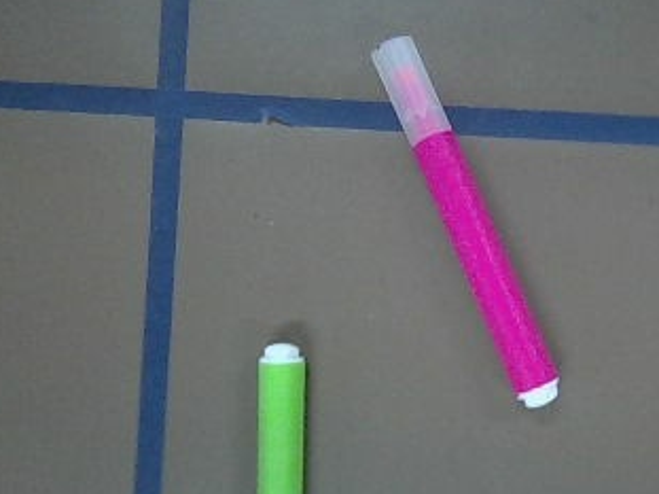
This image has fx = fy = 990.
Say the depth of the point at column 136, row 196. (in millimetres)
369
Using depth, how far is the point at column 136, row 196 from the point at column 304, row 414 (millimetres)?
99
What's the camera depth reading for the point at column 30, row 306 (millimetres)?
376
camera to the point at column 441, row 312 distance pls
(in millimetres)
343
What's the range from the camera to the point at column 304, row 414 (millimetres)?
348
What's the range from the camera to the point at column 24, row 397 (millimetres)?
375
